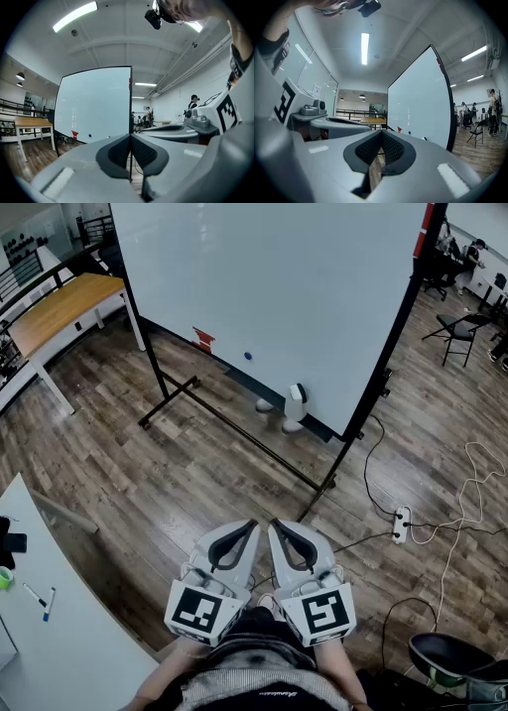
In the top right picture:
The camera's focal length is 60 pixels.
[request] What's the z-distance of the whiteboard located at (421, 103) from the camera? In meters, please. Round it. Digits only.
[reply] 0.5
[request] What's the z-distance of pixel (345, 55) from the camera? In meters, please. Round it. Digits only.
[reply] 1.8
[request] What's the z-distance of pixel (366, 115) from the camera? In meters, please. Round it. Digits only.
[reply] 4.1
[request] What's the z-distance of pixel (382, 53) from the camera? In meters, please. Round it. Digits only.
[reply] 2.0
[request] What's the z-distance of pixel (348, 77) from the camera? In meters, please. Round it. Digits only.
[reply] 3.0
